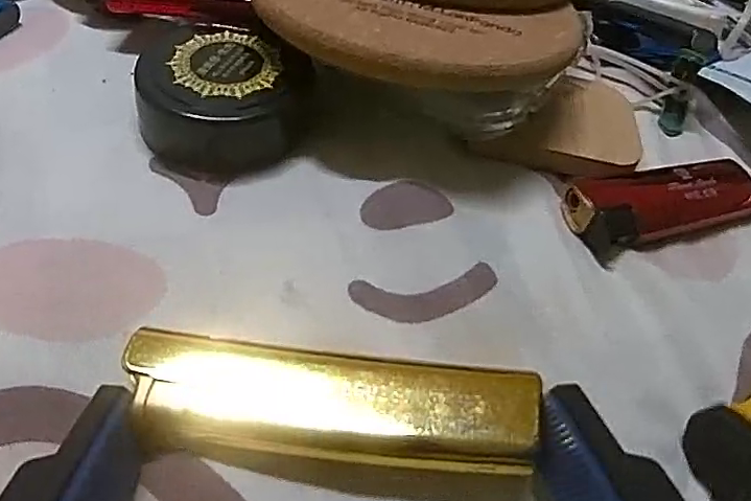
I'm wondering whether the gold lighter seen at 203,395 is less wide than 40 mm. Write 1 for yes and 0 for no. 1
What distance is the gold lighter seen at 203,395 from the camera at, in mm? 112 mm
